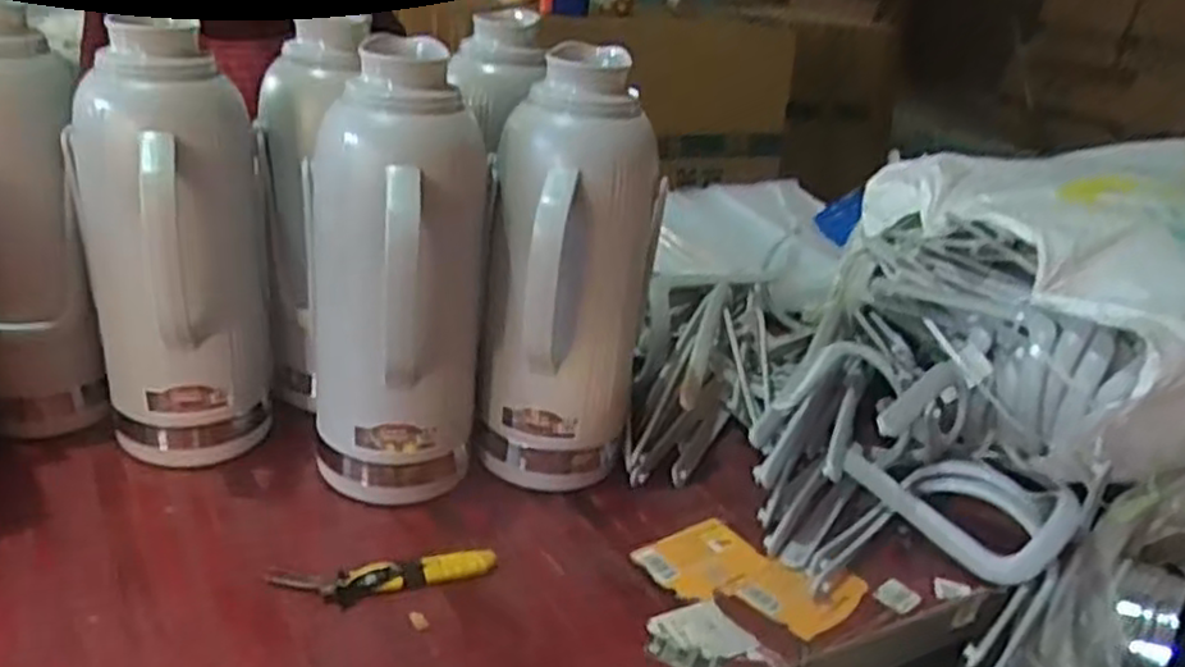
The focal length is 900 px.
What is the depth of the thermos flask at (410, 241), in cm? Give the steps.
Edge pixels: (398, 36), (398, 505)
Real size across the line of sight ≈ 37.0 cm
Size in pixels = 505 − 36 = 469 px
Distance = focal length × real size ÷ size in pixels = 900 × 37.0 ÷ 469 = 71.0 cm
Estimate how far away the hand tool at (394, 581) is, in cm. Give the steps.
Edge pixels: (269, 584), (496, 557)
Real size across the line of sight ≈ 16.9 cm
Size in pixels = √((496 − 269)² + (584 − 557)²) = 229 px
Distance = focal length × real size ÷ size in pixels = 900 × 16.9 ÷ 229 = 66.4 cm
